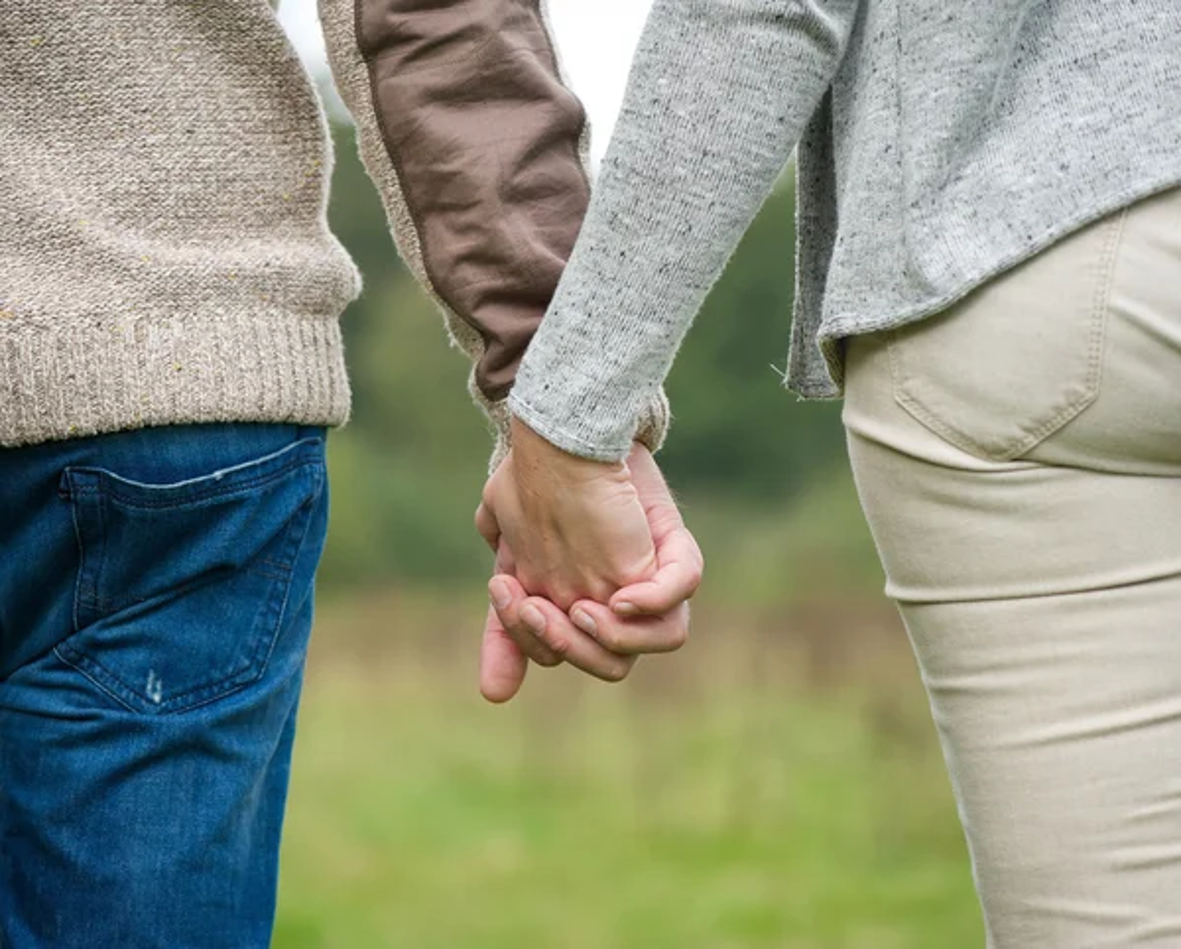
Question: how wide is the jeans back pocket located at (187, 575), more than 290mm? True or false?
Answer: False

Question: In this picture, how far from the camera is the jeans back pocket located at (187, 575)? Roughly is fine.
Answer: 136cm

